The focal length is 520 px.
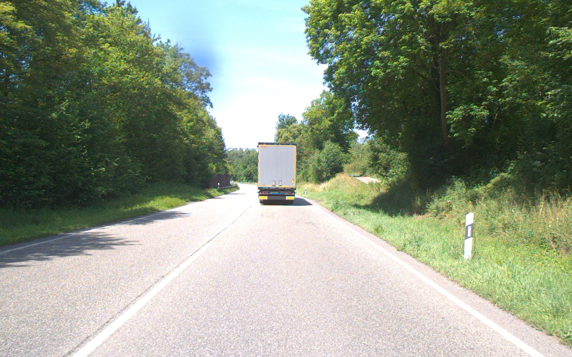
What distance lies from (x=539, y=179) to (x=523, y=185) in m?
1.34

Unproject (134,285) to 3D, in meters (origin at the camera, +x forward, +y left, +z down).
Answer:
(7.65, 2.22, 1.51)

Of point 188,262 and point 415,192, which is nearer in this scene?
point 188,262

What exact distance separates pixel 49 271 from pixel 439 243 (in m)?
7.47

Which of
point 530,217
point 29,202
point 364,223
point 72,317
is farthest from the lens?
point 29,202

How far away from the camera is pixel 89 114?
1119 inches

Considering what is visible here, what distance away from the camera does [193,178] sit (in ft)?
207

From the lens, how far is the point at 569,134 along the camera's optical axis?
12.5 m

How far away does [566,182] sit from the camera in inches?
522

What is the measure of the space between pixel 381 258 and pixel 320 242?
2.77m

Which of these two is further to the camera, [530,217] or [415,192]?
[415,192]

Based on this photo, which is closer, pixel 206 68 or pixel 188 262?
pixel 188 262

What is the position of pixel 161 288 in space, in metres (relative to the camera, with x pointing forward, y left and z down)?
(7.39, 1.77, 1.50)

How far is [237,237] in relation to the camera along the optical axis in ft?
48.2

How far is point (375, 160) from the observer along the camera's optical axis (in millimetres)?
43208

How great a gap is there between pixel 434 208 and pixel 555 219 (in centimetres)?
852

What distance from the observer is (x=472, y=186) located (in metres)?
20.7

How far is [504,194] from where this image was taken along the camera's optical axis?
53.1 feet

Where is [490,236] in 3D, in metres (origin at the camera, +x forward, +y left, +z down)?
(14.25, -5.66, 1.54)

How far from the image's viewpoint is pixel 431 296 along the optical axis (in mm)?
7006

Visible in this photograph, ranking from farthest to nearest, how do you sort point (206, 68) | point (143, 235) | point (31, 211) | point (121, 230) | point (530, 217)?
point (206, 68)
point (31, 211)
point (121, 230)
point (143, 235)
point (530, 217)

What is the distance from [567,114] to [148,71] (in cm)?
3291

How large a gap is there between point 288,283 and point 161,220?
538 inches
